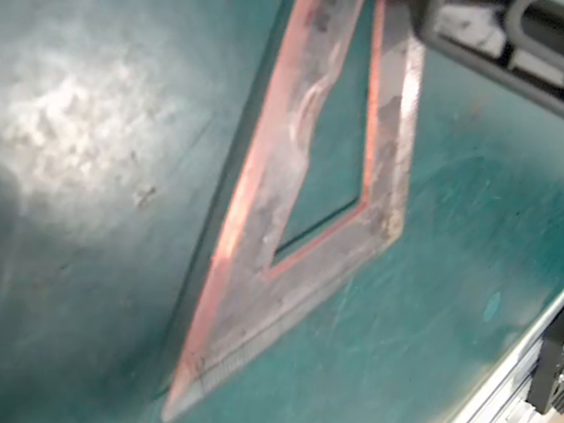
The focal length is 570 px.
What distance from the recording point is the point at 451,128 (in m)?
0.134

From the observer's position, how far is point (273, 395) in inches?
4.92

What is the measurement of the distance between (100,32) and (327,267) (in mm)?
70

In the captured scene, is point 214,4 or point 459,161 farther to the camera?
point 459,161

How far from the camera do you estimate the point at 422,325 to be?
0.169 meters

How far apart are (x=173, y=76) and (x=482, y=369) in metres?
0.199

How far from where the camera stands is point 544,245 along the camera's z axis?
22.4 cm

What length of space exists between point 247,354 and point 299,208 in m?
0.029

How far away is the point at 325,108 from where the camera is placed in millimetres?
98

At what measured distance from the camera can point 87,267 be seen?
75 millimetres

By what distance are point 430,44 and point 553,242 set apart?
0.514 feet

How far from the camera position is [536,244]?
21.8cm

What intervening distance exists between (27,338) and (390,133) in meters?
0.076

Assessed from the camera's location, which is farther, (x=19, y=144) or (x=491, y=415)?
(x=491, y=415)

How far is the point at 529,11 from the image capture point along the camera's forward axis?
9.9 centimetres

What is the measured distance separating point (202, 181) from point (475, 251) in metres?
0.115

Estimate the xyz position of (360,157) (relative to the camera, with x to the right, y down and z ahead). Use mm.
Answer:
(14, -10, 112)

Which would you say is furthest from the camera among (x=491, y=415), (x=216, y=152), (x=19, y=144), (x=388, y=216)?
(x=491, y=415)

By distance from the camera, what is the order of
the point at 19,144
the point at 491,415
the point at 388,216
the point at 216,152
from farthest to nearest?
the point at 491,415
the point at 388,216
the point at 216,152
the point at 19,144

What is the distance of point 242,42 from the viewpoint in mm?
79

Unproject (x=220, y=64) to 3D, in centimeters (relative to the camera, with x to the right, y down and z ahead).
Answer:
(-0.9, -1.9, 7.8)

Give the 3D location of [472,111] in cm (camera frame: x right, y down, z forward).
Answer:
(4.3, -2.2, 13.8)
